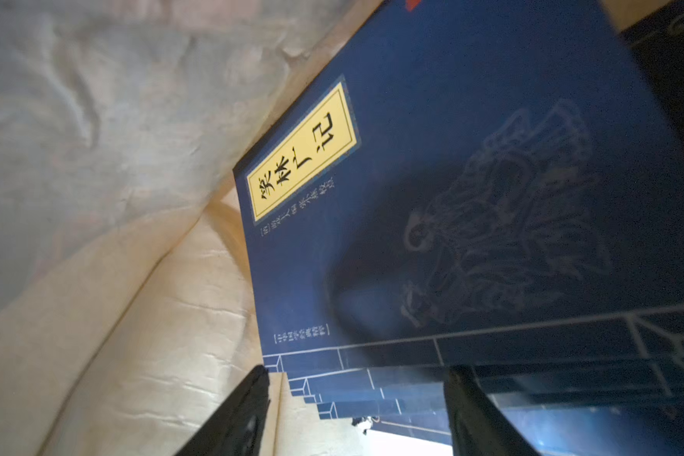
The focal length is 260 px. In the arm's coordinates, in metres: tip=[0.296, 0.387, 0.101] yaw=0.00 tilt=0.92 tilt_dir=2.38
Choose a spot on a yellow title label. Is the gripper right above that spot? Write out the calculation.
Yellow title label: pixel (321, 137)
Spot straight below the gripper: (377, 370)
Offset right in the picture ≈ -0.021 m
Offset up in the picture ≈ 0.093 m
Picture right, in the arm's axes = (cos(yaw), sin(yaw)) = (cos(0.00), sin(0.00)) = (1.000, 0.000)
Picture up, in the arm's axes = (-sin(yaw), cos(yaw)) = (0.000, 1.000)
Move = offset right * picture right + offset up * picture up = -0.021 * (1.000, 0.000) + 0.093 * (0.000, 1.000) = (-0.021, 0.093) m
Target = tip + move = (0.296, 0.387) + (-0.021, 0.093) = (0.275, 0.480) m
Distance to move = sqrt((-0.021)^2 + 0.093^2) = 0.095 m
Lined up (within 0.02 m)? 0.095 >= 0.02, so no
